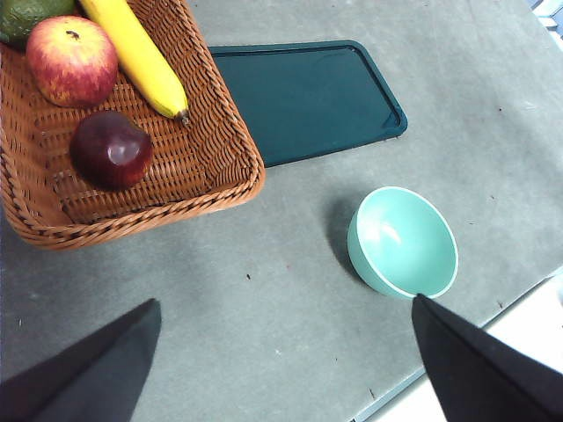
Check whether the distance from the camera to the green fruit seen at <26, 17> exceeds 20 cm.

Yes.

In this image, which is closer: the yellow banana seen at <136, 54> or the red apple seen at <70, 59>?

The red apple.

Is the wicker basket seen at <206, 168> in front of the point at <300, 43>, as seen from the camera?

Yes.

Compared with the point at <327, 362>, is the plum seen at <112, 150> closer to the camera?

Yes.

